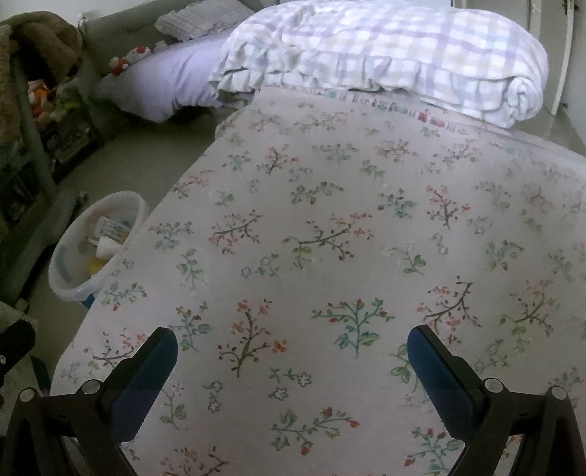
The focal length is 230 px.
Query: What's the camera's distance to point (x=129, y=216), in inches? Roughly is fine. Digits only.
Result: 14
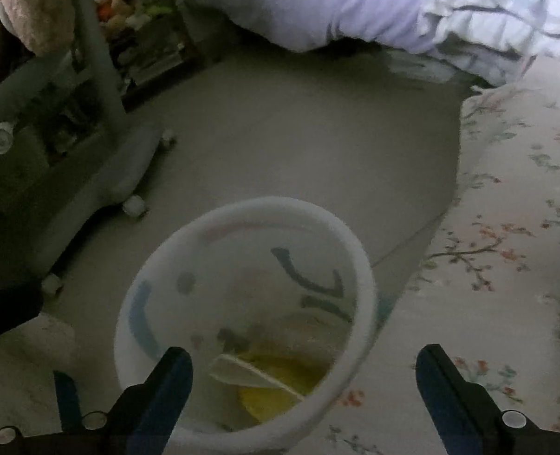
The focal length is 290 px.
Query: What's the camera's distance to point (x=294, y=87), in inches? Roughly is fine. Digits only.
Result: 39
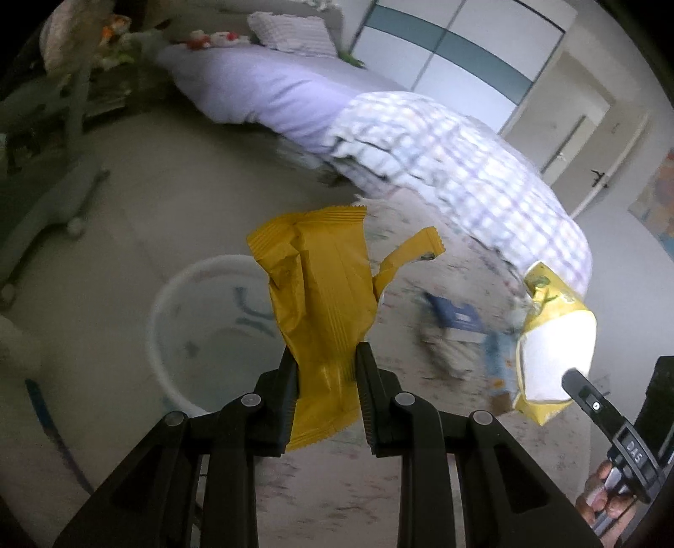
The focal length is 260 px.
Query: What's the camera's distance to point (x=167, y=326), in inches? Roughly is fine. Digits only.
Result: 9
